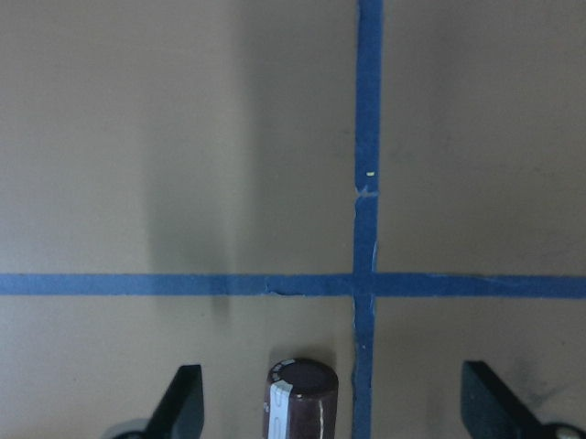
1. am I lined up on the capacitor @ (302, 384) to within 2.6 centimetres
Yes.
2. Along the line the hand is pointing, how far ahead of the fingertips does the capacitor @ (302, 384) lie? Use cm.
0.8
